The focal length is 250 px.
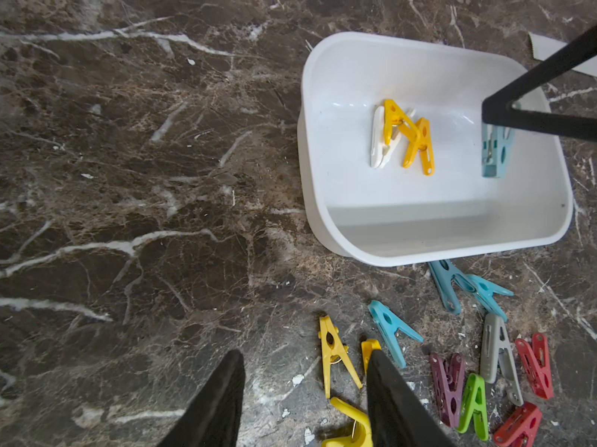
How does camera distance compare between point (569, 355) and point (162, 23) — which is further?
point (569, 355)

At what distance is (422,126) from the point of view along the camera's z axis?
25.2cm

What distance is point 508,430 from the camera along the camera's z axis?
8.97 inches

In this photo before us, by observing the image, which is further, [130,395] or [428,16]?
[428,16]

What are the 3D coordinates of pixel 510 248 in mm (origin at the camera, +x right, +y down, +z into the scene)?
(162, 18, 187)

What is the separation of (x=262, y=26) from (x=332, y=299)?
249 mm

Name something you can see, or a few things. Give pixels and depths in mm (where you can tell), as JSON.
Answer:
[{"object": "yellow clothespin", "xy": [370, 346]}, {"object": "red clothespin", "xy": [519, 424], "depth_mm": 227}]

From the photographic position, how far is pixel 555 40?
362 millimetres

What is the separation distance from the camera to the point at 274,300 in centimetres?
20.2

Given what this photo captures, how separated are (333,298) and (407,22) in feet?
1.020

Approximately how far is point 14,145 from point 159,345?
6.45 inches

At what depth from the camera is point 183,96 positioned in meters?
0.212

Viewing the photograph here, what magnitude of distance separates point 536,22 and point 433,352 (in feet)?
1.541

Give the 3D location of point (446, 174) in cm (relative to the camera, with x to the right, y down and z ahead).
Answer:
(15.9, -4.9, 26.5)

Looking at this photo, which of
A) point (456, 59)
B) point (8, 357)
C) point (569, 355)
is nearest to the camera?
point (8, 357)

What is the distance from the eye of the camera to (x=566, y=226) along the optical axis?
8.20 inches

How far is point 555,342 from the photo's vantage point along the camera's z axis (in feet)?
0.881

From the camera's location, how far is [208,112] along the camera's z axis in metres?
0.215
